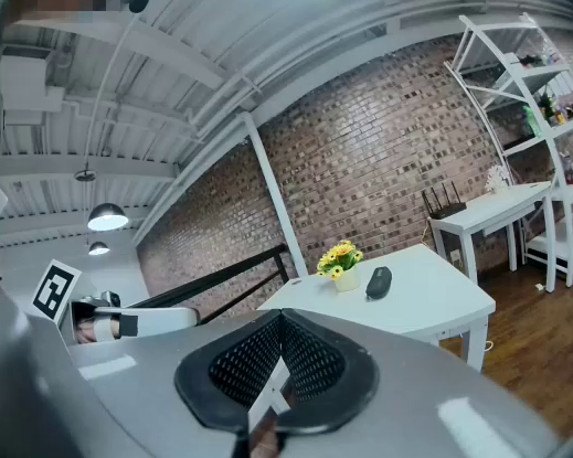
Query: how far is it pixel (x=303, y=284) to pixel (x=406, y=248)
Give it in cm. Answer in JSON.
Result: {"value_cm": 57.6}
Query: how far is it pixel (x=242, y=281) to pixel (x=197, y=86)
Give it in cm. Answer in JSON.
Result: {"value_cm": 244.7}
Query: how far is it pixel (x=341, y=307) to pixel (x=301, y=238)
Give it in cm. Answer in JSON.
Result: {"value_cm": 121.1}
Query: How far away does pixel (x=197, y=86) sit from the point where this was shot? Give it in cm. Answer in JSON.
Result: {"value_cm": 135.8}
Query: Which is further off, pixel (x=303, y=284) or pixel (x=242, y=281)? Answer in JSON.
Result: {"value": "pixel (x=242, y=281)"}
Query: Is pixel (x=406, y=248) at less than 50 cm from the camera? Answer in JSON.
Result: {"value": false}
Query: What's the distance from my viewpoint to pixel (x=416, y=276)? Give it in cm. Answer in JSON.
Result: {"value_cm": 46.5}
